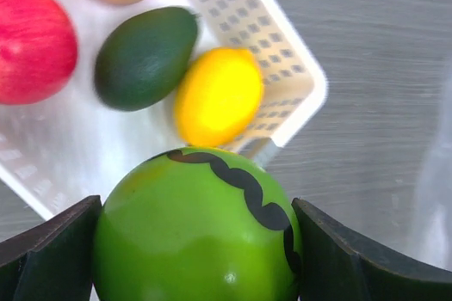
(1) Measure the width of the dark green fruit at (142, 60) from the image. (Unit: cm) A rough figure will do. Answer in JSON.
Solution: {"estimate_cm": 6}
